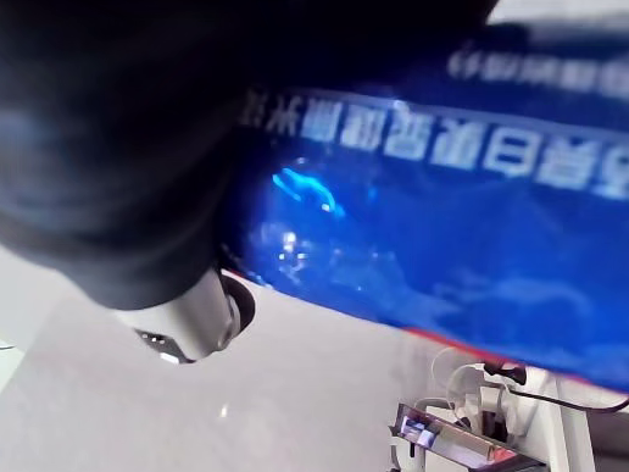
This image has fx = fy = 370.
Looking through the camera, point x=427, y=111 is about 6.6 cm away.
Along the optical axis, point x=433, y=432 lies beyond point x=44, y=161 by 74.0 cm.
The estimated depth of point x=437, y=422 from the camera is 77.6 cm.
